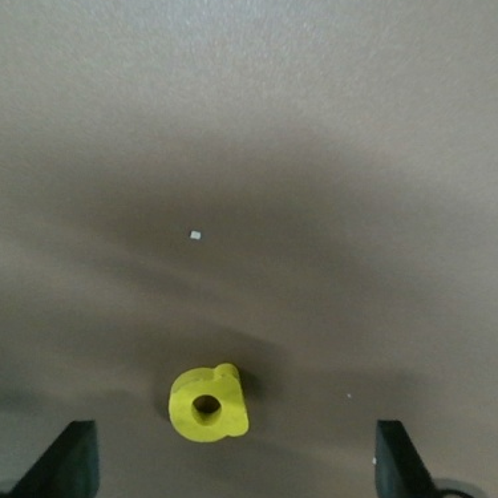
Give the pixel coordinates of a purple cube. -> The camera can't see the purple cube from here.
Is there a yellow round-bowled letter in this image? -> yep
